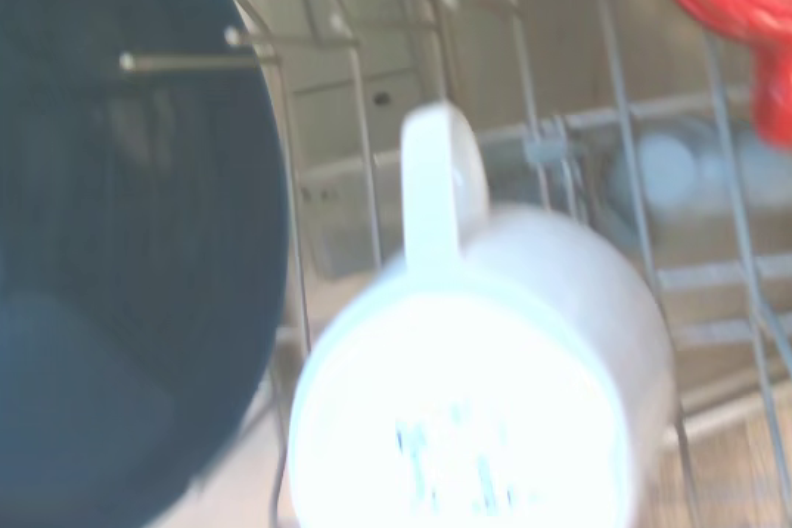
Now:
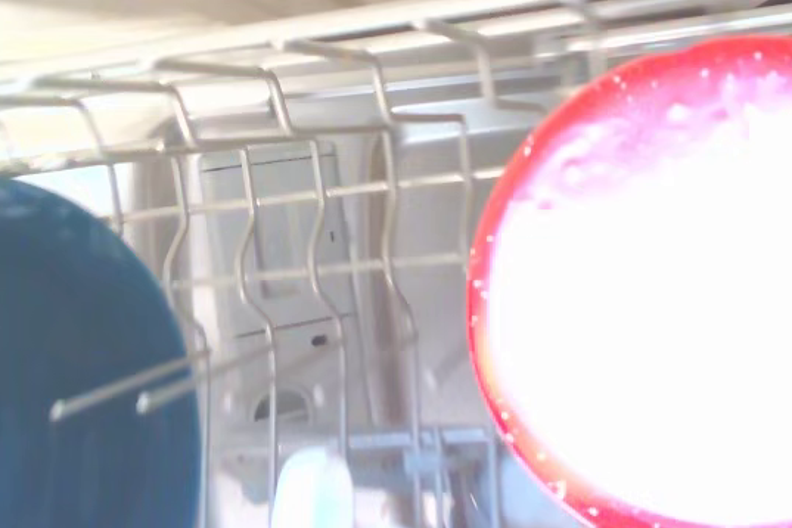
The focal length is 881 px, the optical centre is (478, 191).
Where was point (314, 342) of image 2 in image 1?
[377, 101]
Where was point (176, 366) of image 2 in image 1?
[249, 64]
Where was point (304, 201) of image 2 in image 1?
out of view
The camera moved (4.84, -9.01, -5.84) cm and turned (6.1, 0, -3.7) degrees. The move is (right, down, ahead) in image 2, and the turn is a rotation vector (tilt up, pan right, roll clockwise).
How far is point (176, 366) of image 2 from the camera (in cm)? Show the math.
Match in image 1: (249, 64)
Lens distortion: small
With the camera's turn undone = (249, 64) rotated by (-6.1, 0, 3.7) degrees = (257, 144)
Parallax in y = 144 - 366 = -222 px
Pixels from centre = 144 - 191 = -47 px
Depth = (focal length × move down - pixels from centre × move ahead) / parallax = (881 × (-9.01) - (-47) × (-5.84)) / (-222) = (-7937.81 - 274.48) / (-222) = -8212.29 / (-222) = 37.0 cm
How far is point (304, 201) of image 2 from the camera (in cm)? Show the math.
Match in image 1: out of view, so can't triangulate
Depth by eye ≈ 53.6 cm
